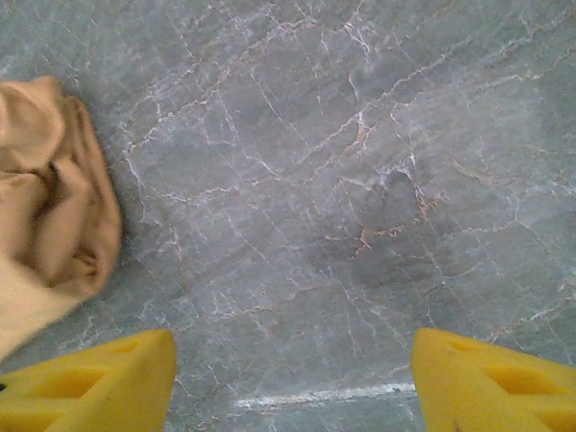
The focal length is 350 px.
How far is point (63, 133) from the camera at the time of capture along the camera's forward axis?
19.4cm

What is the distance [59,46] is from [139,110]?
0.072 metres

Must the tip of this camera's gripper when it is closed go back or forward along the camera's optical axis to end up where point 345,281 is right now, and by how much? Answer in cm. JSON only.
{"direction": "forward", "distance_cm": 8.6}

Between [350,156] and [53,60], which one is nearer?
[350,156]

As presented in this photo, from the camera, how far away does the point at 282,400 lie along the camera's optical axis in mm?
195

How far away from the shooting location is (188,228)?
203mm

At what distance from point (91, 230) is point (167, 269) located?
0.155ft

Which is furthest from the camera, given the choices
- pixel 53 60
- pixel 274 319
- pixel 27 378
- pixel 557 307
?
pixel 53 60

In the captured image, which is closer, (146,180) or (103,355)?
(103,355)

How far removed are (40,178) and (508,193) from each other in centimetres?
23.2

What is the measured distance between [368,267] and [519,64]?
11.2 cm

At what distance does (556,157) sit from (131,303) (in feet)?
0.783

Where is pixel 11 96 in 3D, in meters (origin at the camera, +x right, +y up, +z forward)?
(-0.147, 0.061, 0.183)

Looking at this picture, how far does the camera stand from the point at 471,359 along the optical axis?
2.83 inches

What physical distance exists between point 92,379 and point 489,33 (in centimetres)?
18.9

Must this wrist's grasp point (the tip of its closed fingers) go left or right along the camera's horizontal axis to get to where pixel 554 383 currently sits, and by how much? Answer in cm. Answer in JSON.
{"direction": "right", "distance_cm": 4.8}

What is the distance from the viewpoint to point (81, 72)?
21.5cm

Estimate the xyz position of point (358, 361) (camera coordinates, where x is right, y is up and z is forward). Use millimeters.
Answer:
(35, -77, 181)

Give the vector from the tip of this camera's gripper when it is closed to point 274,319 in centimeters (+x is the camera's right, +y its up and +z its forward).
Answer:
(-1.0, -2.3, 9.9)

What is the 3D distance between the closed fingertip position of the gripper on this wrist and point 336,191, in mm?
98

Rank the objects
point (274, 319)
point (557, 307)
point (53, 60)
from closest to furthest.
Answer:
point (557, 307) → point (274, 319) → point (53, 60)

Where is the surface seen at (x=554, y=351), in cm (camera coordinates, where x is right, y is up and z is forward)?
(11.8, -6.2, 15.6)

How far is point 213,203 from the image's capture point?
197mm

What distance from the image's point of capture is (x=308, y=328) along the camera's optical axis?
0.614 ft

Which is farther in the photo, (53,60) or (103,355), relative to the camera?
(53,60)

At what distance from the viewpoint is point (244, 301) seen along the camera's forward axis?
197 millimetres

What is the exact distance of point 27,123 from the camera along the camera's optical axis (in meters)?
0.184
